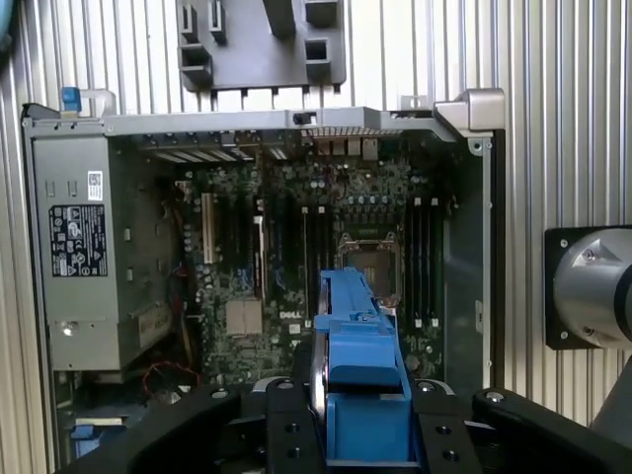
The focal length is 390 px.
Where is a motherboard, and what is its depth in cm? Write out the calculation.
Location: (343, 226)
Endpoints: (184, 262), (442, 255)
Size in pixels = √((442 - 184)² + (262 - 255)²) = 258 px
Actual size ≈ 32.5 cm
Distance from the camera = focal length · actual size / size in pixels = 390 · 32.5 / 258 = 49.1 cm
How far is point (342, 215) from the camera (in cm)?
49.1
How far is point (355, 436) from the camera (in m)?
0.102
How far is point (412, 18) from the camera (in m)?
0.502
